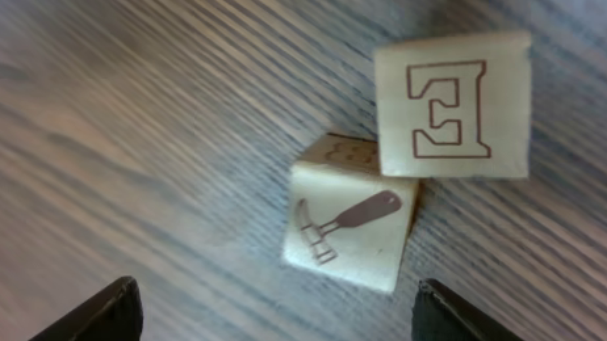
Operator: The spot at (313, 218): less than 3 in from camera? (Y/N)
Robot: N
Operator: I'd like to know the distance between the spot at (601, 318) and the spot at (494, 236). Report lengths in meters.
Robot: Estimated: 0.034 m.
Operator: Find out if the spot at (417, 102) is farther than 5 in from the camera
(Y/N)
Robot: N
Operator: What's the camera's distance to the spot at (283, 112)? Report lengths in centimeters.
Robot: It's roughly 13.5 cm from the lens.
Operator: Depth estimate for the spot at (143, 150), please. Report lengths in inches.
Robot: Its depth is about 6.2 in.
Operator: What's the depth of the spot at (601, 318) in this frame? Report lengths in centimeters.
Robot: Close to 12.4 cm.
